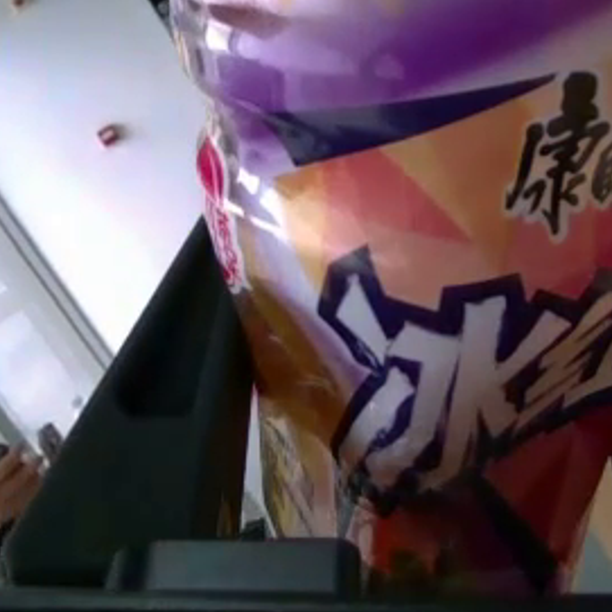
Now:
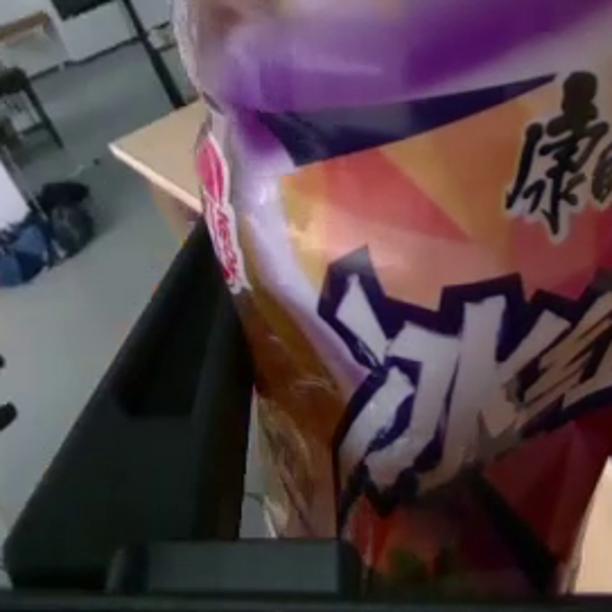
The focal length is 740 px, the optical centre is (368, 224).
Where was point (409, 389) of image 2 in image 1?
moved
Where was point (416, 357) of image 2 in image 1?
moved
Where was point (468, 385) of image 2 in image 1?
moved
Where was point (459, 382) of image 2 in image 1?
moved
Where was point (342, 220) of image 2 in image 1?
moved
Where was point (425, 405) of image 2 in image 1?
moved
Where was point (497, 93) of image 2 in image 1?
on the gripper
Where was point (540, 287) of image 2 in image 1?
on the gripper
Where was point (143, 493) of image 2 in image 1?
on the gripper
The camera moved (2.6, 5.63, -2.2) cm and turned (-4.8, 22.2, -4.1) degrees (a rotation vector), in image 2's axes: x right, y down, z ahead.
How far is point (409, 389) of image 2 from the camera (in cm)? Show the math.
Same point in image 1: it moved, so can't triangulate
Estimated depth ≈ 7.9 cm
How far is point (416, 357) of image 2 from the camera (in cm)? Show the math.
Same point in image 1: it moved, so can't triangulate
Estimated depth ≈ 7.7 cm
